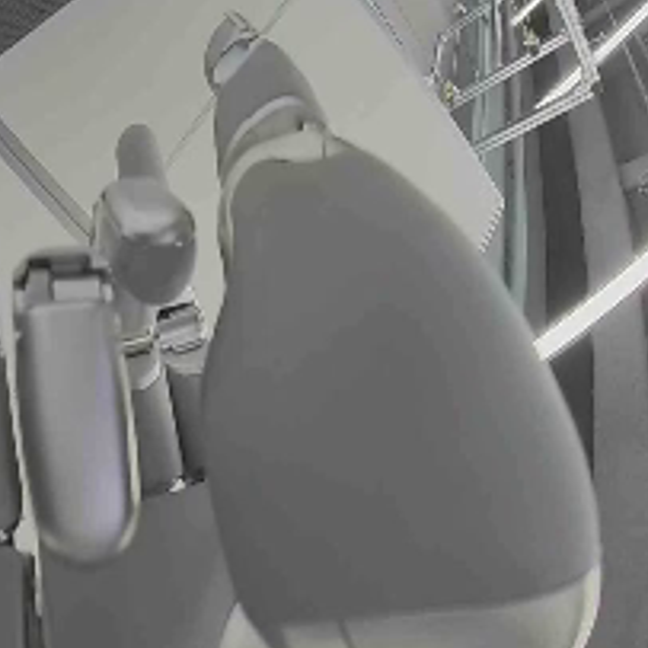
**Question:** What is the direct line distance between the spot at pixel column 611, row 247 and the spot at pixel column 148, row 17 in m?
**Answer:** 2.89 m

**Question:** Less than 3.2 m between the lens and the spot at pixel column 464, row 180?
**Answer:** yes

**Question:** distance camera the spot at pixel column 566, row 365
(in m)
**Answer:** 2.59 m

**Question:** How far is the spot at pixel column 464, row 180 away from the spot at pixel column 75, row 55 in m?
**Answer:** 1.29 m

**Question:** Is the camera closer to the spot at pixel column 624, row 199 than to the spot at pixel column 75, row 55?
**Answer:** no

